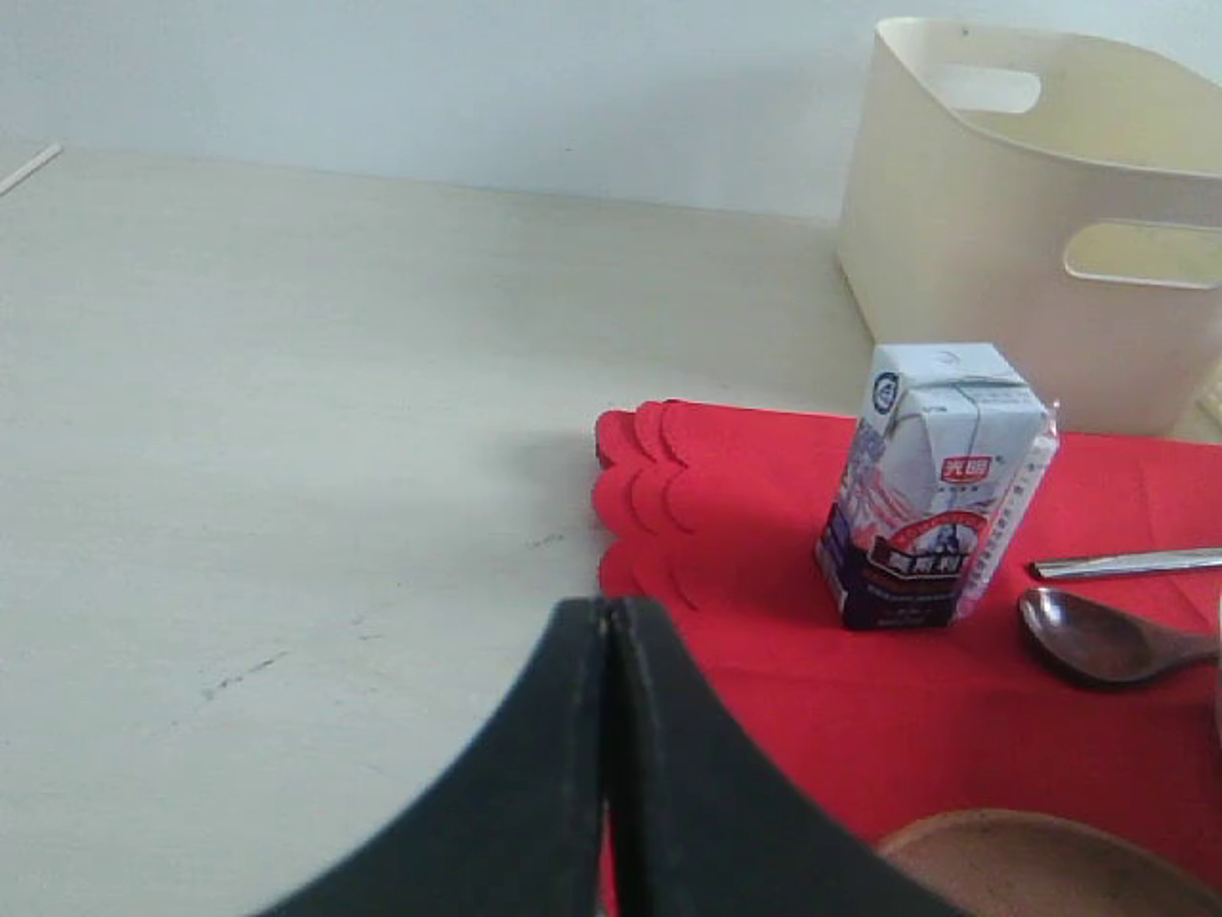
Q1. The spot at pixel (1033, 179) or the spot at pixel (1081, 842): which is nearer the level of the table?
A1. The spot at pixel (1081, 842)

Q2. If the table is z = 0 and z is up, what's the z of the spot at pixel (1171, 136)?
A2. 10.7cm

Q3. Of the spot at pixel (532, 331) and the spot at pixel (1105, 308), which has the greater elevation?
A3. The spot at pixel (1105, 308)

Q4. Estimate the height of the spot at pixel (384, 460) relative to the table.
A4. 0.0cm

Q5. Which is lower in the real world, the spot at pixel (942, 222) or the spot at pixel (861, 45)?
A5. The spot at pixel (942, 222)

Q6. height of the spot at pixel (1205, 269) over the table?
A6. 6.7cm

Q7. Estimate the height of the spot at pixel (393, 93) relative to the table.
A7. 6.1cm

